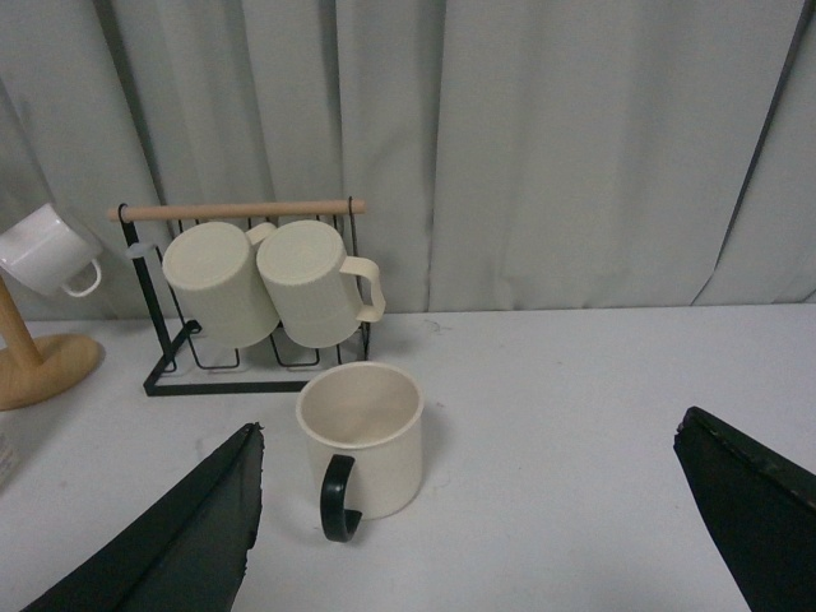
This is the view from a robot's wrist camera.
> which way to nudge the arm for the cup at (310,274), left or right
Left
> remaining gripper advance to the cup at (310,274)? Measure in mm. Roughly is fine. Don't use digits.
Three hundred millimetres
